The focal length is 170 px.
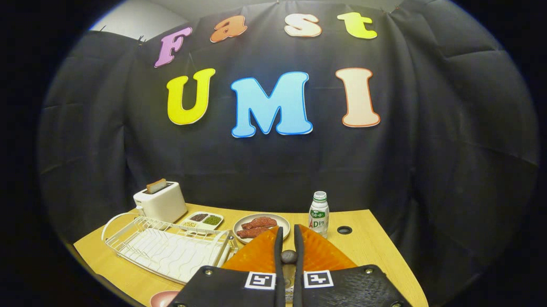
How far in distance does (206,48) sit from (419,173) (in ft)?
4.144

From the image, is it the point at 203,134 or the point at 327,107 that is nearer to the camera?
the point at 327,107

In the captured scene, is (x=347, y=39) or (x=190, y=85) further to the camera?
(x=190, y=85)

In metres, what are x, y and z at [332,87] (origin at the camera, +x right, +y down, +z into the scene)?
(0.235, -0.316, 0.632)

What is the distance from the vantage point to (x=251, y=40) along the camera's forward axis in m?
0.662

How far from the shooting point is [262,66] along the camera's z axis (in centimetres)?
67.2

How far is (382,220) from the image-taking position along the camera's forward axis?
671mm

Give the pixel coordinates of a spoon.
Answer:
[289, 256]

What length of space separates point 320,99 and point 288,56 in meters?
0.275

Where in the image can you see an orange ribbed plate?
(325, 255)

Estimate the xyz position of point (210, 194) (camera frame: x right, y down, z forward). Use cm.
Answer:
(-31.6, 22.8, 79.2)

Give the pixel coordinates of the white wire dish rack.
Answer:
(169, 247)

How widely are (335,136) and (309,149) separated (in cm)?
12.4

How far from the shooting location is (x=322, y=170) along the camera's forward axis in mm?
686

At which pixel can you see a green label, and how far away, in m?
[318,214], 0.438 m

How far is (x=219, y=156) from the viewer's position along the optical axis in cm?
75.7

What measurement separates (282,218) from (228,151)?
1.300 ft

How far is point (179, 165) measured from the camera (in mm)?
794

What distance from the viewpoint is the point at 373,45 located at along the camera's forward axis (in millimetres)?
558

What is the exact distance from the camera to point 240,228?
559 millimetres

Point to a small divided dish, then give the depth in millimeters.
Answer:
[201, 219], 620 millimeters

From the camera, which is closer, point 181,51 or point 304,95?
point 304,95

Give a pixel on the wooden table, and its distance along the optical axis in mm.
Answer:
[370, 249], 378 mm
